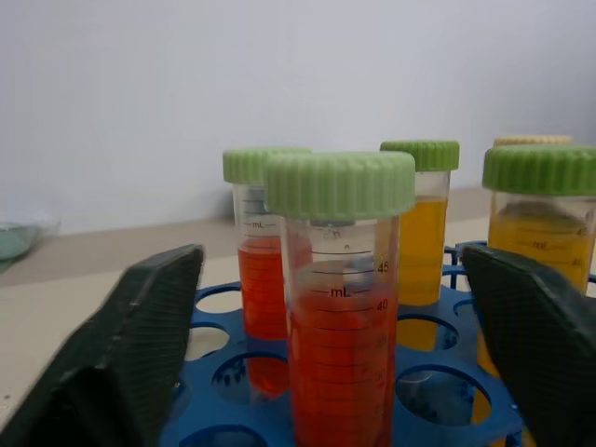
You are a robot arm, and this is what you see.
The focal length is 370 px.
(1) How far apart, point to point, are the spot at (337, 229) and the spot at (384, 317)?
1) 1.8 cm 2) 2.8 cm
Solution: 2) 2.8 cm
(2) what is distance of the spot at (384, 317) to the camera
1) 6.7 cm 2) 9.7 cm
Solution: 2) 9.7 cm
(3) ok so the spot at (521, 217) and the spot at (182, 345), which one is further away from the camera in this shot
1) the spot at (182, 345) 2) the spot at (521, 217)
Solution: 2) the spot at (521, 217)
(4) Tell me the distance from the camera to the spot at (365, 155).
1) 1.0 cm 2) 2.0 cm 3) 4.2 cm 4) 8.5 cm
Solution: 4) 8.5 cm
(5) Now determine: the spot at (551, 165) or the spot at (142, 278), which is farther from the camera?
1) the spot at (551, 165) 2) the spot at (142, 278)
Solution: 1) the spot at (551, 165)
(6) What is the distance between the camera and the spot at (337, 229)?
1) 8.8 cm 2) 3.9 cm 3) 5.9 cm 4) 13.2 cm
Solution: 1) 8.8 cm
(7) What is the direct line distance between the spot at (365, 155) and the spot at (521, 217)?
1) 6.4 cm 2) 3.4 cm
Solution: 1) 6.4 cm
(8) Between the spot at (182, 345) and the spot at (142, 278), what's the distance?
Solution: 2.1 cm.
